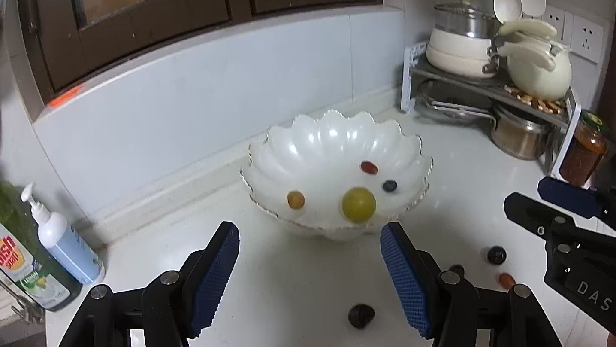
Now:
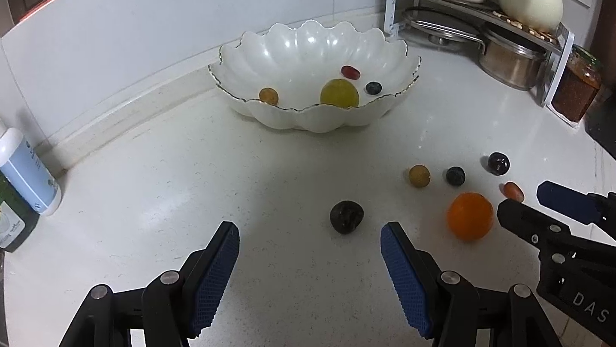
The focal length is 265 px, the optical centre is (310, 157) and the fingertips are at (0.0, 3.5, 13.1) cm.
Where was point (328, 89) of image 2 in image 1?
[349, 200]
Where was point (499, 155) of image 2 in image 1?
[497, 248]
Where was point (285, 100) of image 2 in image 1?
[310, 203]
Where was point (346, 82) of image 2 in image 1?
[365, 190]
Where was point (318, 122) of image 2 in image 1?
[341, 234]
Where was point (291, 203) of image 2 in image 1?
[316, 303]
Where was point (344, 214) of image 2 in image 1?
[359, 314]
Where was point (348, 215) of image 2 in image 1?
[362, 315]
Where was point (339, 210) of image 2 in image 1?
[356, 311]
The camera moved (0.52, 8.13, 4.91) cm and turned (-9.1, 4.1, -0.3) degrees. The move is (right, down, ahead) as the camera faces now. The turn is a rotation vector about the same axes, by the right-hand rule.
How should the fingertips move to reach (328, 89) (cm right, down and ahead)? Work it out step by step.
Match in image 1: (349, 200)
Lens distortion: small
Corrected for the turn = (349, 200) rotated by (9.1, -4.1, 0.3) degrees = (329, 158)
Shift in y = 158 - 89 = 69 px
Pixels from centre = 158 - 157 = 1 px
Depth = (focal length * move down - pixels from centre * move ahead) / shift = (265 * 8.13 - 1 * 4.91) / 69 = (2154.45 - 4.91) / 69 = 2149.54 / 69 = 31.2 cm
Right of the camera = (x - centre x) * depth / focal length = (328 - 310) * 31.2 / 265 = 2.1 cm
Down from the camera = (y - centre y) * depth / focal length = (89 - 157) * 31.2 / 265 = -8.0 cm
Offset = (right, down, depth) - fingertips = (2.1, -8.0, 31.2) - (0.0, 3.5, 13.1) = (2.1, -11.5, 18.1) cm
Between the fingers? no
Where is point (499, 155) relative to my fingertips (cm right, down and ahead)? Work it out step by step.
Match in image 1: (497, 248)
Lens distortion: too large to triangulate
Depth by eye ≈ 25.7 cm
Right of the camera ≈ 22.5 cm
Down from the camera ≈ -0.2 cm
Offset = (right, down, depth) - fingertips = (22.5, -0.2, 25.7) - (0.0, 3.5, 13.1) = (22.5, -3.7, 12.6) cm
Between the fingers? no
